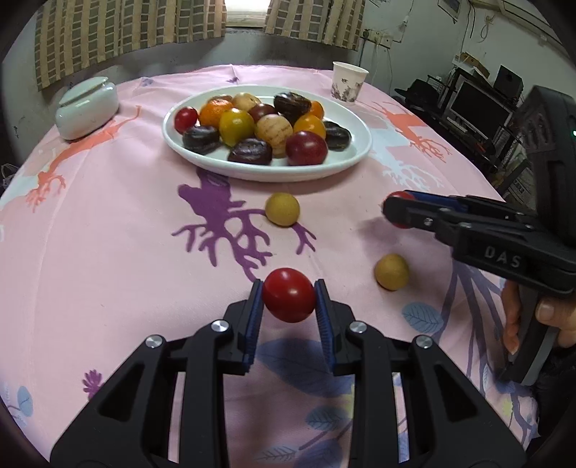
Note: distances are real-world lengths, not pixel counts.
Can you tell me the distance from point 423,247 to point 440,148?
0.886 feet

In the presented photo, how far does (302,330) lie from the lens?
129mm

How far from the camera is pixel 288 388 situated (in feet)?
0.34

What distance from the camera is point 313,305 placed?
0.11 meters

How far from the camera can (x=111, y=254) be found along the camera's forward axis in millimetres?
132

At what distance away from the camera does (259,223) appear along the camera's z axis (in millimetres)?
174

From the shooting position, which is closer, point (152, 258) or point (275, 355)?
point (275, 355)

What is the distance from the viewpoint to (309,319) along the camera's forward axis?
13.4cm

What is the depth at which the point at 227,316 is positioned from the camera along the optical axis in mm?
87

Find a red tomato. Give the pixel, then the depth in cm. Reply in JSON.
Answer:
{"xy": [288, 294], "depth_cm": 10.3}

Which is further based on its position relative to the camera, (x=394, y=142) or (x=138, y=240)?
(x=394, y=142)

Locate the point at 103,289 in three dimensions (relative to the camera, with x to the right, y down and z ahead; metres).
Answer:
(-0.134, 0.045, 0.114)

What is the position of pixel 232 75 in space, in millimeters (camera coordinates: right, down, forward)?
(-127, -352, 410)

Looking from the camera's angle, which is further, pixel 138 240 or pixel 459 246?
pixel 138 240

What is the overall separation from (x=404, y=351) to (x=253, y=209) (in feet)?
0.49

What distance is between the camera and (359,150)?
0.763 ft

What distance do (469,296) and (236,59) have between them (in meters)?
1.11

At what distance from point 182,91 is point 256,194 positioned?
31.7 centimetres
